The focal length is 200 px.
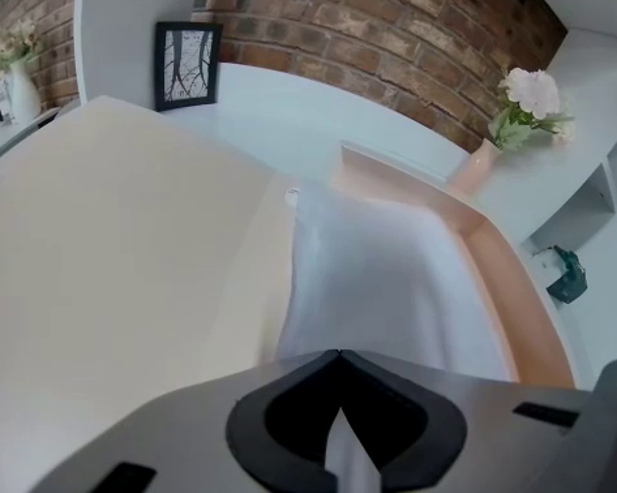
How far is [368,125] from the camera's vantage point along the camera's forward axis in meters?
0.350

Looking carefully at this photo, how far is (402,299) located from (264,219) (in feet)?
0.416

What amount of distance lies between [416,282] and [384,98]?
1.448 ft

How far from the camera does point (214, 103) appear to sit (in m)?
0.339

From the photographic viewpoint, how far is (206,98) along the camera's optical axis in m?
0.321

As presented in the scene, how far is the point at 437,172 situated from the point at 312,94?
0.325 m

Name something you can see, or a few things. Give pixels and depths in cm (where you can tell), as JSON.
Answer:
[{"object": "folder", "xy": [110, 261]}, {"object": "paper", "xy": [382, 279], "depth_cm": 14.3}]

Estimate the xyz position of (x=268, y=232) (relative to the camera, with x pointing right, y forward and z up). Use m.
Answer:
(-0.031, 0.153, 0.011)

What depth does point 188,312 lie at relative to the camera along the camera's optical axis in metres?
0.100

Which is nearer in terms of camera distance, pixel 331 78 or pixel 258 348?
pixel 258 348

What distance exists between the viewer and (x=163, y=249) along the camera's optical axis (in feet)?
0.406

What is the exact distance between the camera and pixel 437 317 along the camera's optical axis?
129 millimetres

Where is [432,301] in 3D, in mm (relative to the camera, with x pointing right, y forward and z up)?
(99, 136, -45)

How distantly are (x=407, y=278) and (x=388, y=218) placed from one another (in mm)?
70

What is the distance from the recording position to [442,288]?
142mm

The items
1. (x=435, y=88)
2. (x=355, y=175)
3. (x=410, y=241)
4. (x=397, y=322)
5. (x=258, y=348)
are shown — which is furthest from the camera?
(x=435, y=88)

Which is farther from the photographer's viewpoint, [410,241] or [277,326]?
[410,241]

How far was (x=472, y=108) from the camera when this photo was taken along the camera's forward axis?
1.078 feet
